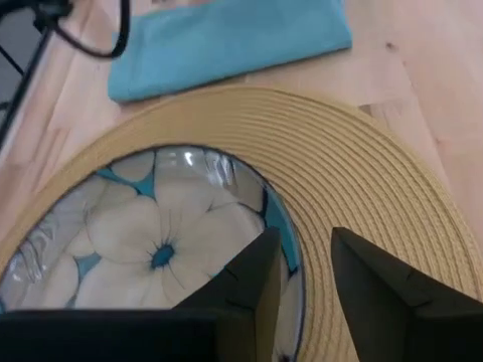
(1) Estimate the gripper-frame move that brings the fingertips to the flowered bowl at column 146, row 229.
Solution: 10.3 cm to the left / 5.7 cm down / 11.0 cm forward
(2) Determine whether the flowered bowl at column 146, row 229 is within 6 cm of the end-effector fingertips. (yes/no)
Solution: no
